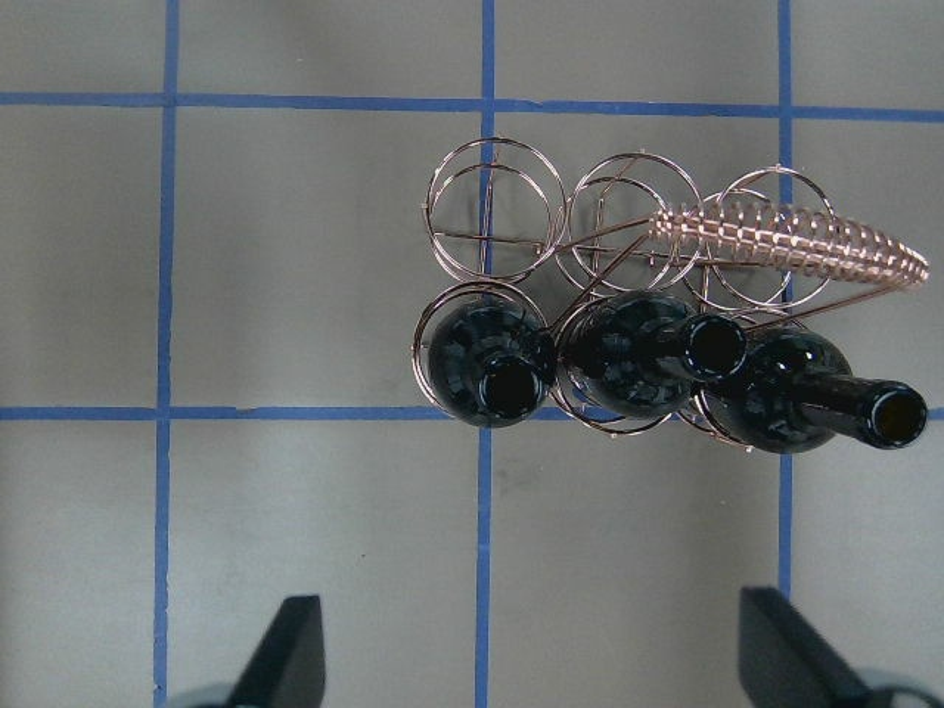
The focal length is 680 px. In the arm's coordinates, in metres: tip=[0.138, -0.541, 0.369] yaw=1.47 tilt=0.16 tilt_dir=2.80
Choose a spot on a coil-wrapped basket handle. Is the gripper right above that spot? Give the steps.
Coil-wrapped basket handle: pixel (782, 244)
Spot straight below the gripper: (475, 457)
Gap right in the picture ≈ 0.085 m
Gap up in the picture ≈ 0.094 m
Picture right, in the arm's axes = (cos(yaw), sin(yaw)) = (cos(1.47), sin(1.47)) = (0.101, 0.995)
Picture up, in the arm's axes = (-sin(yaw), cos(yaw)) = (-0.995, 0.101)
Move = gap right * picture right + gap up * picture up = 0.085 * (0.101, 0.995) + 0.094 * (-0.995, 0.101) = (-0.085, 0.094) m
New position = tip + move = (0.138, -0.541) + (-0.085, 0.094) = (0.053, -0.447) m
Distance to move = sqrt((-0.085)^2 + 0.094^2) = 0.127 m
Lined up (within 0.02 m)? 0.127 >= 0.02, so no
